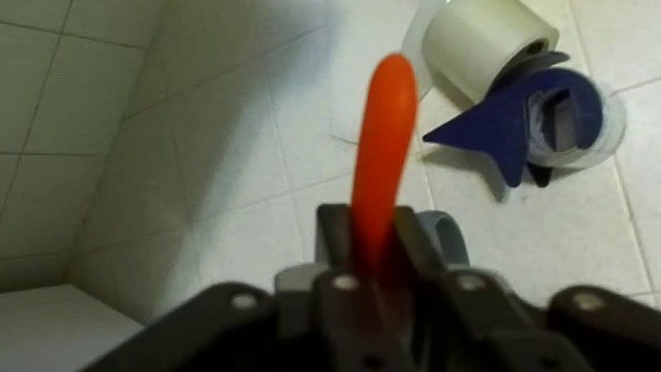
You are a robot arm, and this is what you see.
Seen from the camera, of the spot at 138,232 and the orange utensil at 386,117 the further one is the spot at 138,232.
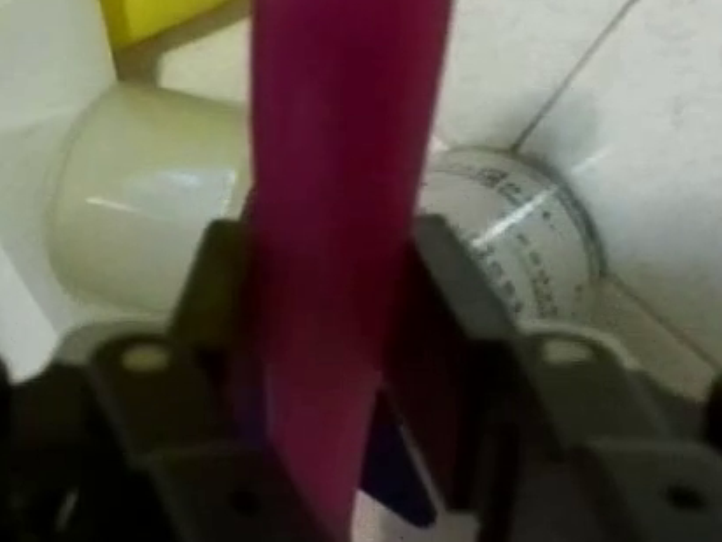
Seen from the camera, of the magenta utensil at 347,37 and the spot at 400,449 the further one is the spot at 400,449.
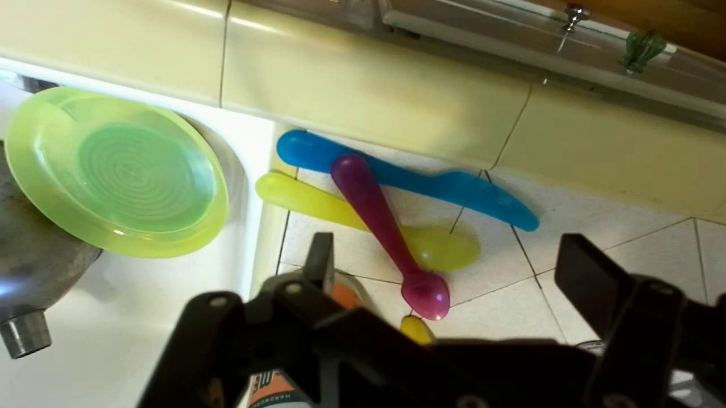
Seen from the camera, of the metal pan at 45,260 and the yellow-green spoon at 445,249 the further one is the metal pan.
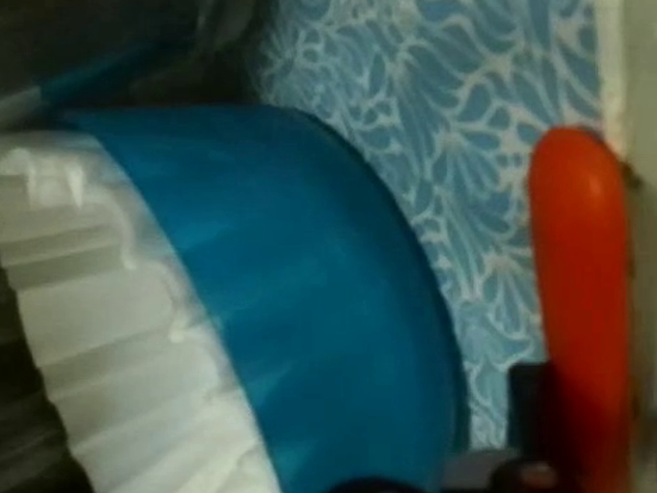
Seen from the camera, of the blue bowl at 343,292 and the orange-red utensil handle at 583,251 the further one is the blue bowl.
